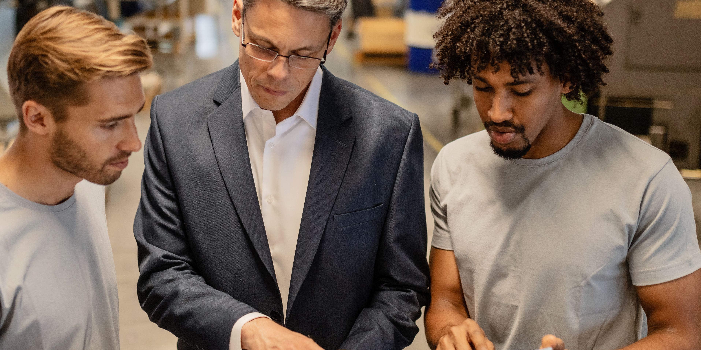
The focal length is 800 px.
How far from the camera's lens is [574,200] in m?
1.47

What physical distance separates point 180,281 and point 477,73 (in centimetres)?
66

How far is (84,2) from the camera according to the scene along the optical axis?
24.4 ft

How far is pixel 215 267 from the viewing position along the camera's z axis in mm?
1506

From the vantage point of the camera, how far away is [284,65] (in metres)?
1.44

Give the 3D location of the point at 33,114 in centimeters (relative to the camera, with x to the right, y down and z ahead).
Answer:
(-51, -10, 128)

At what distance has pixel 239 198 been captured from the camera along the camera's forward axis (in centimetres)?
149

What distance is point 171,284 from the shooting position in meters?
1.45

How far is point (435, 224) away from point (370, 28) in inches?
316

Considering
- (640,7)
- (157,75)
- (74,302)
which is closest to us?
(74,302)

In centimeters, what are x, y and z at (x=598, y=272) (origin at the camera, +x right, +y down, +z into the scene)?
(44, 17, 144)

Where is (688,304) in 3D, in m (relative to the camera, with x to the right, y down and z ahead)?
(0.59, 0.23, 1.43)

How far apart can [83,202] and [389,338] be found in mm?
623

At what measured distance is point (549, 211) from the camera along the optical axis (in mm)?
1484

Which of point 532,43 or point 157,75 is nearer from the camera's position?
point 532,43

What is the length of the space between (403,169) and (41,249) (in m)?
0.67

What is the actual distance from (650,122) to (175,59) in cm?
538

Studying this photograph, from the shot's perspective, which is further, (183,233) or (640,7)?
(640,7)

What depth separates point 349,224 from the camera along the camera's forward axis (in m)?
1.51

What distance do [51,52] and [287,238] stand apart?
55 cm

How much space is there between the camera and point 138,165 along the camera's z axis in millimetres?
6069

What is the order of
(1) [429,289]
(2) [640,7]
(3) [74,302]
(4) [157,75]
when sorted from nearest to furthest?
1. (3) [74,302]
2. (1) [429,289]
3. (2) [640,7]
4. (4) [157,75]
